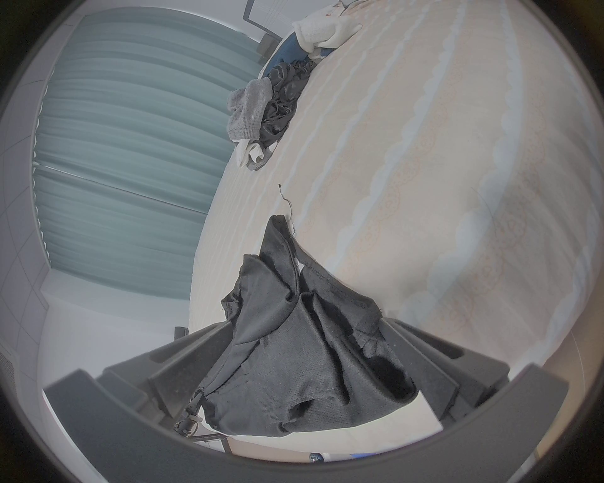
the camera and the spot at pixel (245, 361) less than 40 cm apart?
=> Yes.
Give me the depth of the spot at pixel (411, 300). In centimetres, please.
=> 8.5 cm.
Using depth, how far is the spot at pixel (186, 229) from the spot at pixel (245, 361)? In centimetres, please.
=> 188.9 cm.
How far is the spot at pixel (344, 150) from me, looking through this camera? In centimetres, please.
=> 16.2 cm.
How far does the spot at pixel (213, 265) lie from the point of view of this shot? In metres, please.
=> 0.558 m.
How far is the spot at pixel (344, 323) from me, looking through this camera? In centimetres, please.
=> 10.7 cm.
